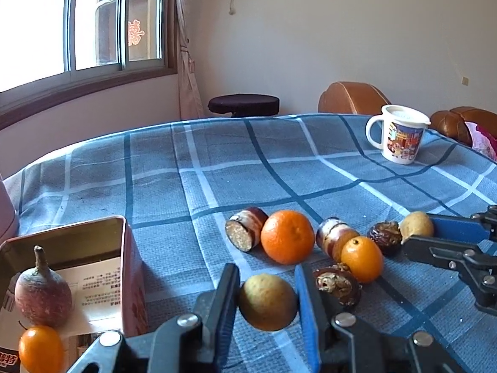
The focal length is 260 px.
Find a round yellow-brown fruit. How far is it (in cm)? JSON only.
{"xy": [267, 307], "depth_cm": 9.9}
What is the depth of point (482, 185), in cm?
34.0
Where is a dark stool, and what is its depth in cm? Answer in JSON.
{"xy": [243, 103], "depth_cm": 193.7}
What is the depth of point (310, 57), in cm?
215.4
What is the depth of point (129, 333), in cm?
11.4
